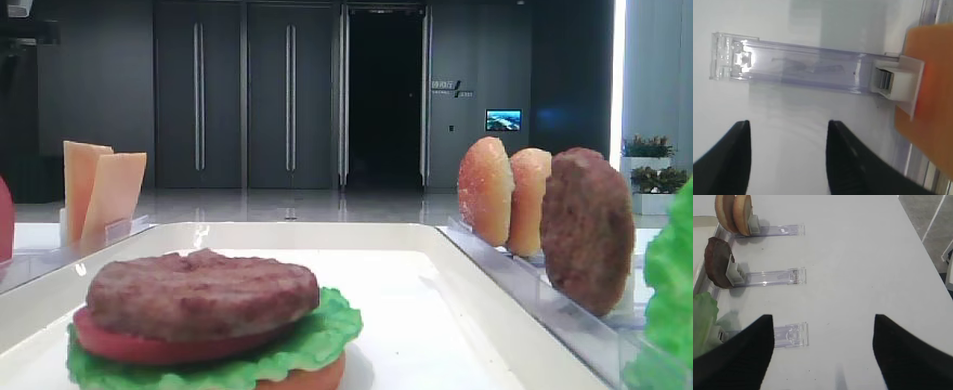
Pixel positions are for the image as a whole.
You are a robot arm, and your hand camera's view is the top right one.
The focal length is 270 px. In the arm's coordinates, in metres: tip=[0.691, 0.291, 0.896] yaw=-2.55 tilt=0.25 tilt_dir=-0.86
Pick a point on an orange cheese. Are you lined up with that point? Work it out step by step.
Orange cheese: pixel (934, 92)
Spot straight below the gripper: (790, 86)
Offset right in the image ≈ 0.086 m
Offset up in the image ≈ 0.010 m (measured parallel to the ground, though from here the point appears below the landing spot)
Image right, in the arm's axes = (cos(yaw), sin(yaw)) = (cos(-2.55), sin(-2.55)) = (-0.830, -0.558)
Image up, in the arm's axes = (-sin(yaw), cos(yaw)) = (0.558, -0.830)
Move = offset right * image right + offset up * image up = 0.086 * (-0.830, -0.558) + 0.010 * (0.558, -0.830) = (-0.066, -0.056) m
Target = tip + move = (0.691, 0.291) + (-0.066, -0.056) = (0.625, 0.235) m
Length of the move = sqrt((-0.066)^2 + (-0.056)^2) = 0.087 m
Lined up (within 0.02 m)? 0.087 >= 0.02, so no
